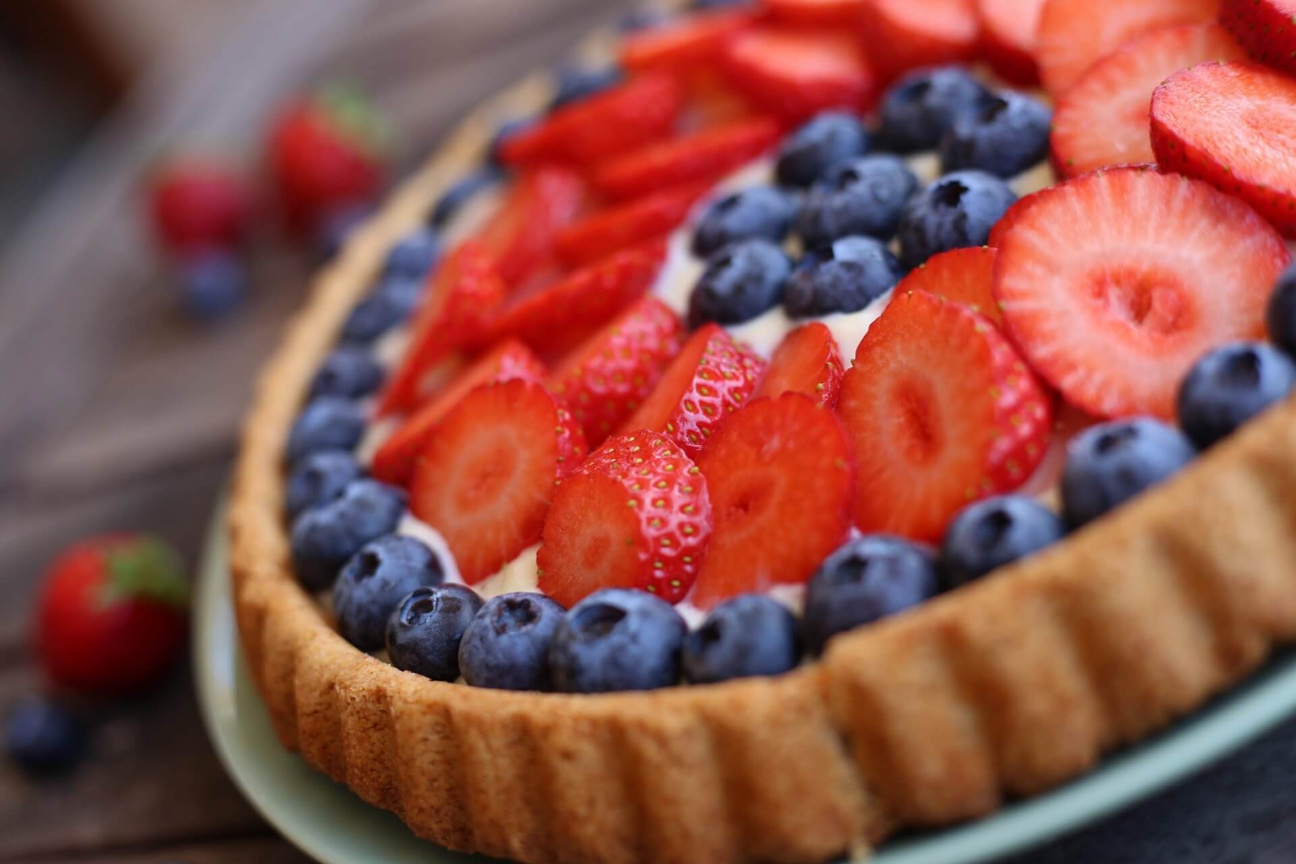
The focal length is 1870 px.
### What's the z-distance of the whole strawberry at 112,614 from the camera? Use m. Digits only.
0.311

### What's the z-distance of the blueberry at 617,644 from the camera? Use m. Digits only.
0.212

### What's the z-distance of the sliced strawberry at 1132,285 from the camera? Use m. Digits only.
0.217

### What's the z-distance of the point at 1135,107 from the camera? Use m. Digits only.
0.240

### What's the z-distance of the point at 1265,47 from the camera? Use m. Digits only.
0.234

### What's the z-distance of the point at 603,418 from the camera? Use m. Digits only.
0.254

### What depth would a depth sensor at the camera report for the point at 1184,694? Use m. Digits only.
0.194

